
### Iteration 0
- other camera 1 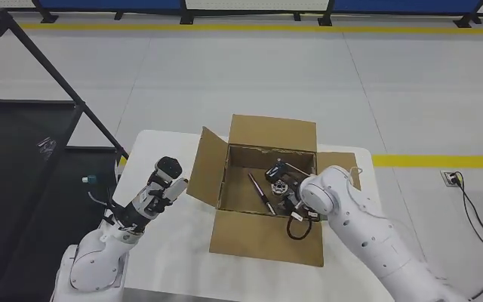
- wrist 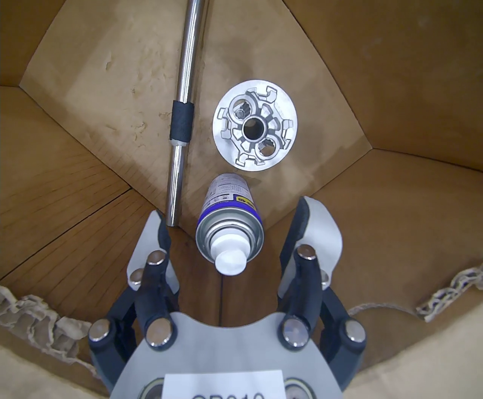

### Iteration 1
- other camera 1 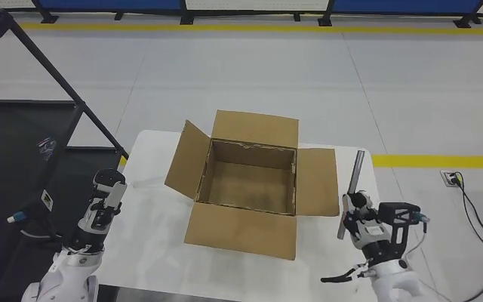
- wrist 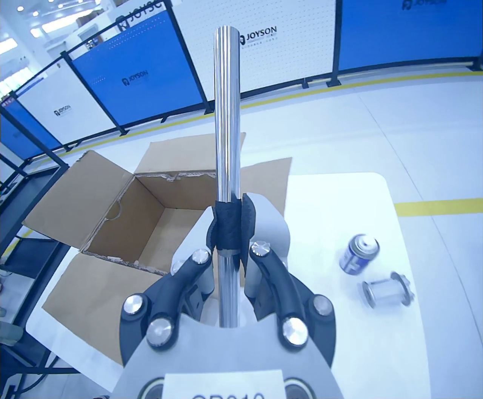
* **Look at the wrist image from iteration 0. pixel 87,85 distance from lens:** 0.168 m
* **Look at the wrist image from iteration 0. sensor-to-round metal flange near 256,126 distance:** 0.194 m
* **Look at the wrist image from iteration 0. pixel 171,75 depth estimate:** 0.170 m
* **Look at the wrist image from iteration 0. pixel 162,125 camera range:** 0.189 m
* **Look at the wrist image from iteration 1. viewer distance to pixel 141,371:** 0.061 m
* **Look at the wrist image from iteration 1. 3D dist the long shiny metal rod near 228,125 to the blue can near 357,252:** 0.293 m
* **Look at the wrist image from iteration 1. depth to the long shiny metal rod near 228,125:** 0.138 m
